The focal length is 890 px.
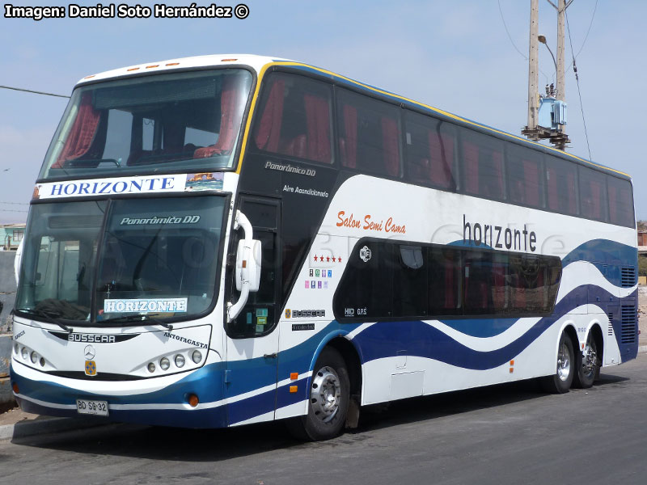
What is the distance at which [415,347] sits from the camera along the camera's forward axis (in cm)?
1198

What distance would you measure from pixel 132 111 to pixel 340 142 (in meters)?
2.48

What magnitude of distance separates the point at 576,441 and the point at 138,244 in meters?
5.57

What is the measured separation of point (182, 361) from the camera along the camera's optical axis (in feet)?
28.1

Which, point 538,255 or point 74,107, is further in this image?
point 538,255

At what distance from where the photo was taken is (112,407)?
8.73m

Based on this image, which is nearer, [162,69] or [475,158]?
[162,69]

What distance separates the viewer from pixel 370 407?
40.7 feet

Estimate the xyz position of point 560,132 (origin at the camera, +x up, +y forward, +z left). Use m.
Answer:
(3.11, 25.17, -6.66)

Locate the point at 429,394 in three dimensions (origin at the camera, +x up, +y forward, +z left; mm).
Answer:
(-2088, 12312, -1465)

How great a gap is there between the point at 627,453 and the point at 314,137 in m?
4.91

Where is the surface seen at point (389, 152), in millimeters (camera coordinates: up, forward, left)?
(1173, 11633, -858)

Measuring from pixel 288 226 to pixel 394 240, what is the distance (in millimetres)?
2367

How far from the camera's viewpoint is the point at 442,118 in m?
13.0

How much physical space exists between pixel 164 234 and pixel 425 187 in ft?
15.2

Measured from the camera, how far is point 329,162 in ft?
34.3

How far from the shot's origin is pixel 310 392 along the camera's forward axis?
9961mm

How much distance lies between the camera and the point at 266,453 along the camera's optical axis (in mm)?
9453

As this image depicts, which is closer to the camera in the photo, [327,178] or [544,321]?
[327,178]

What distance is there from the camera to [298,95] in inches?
396

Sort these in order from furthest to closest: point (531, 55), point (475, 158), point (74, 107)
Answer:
1. point (531, 55)
2. point (475, 158)
3. point (74, 107)

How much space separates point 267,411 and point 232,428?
2479mm

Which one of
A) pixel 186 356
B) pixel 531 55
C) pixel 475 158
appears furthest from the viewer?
pixel 531 55
